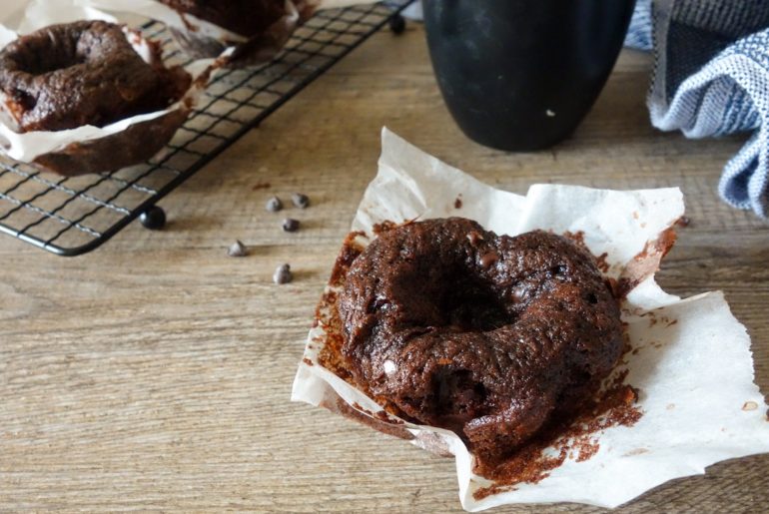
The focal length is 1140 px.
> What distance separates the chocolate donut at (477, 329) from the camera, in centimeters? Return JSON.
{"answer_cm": 32.7}
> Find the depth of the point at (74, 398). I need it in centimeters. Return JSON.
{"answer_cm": 33.8}
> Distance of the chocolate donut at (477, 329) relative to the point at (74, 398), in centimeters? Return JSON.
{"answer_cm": 12.1}
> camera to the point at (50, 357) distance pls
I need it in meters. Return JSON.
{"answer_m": 0.351}
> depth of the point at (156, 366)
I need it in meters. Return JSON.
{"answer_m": 0.347}
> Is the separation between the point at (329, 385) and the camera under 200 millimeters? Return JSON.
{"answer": false}
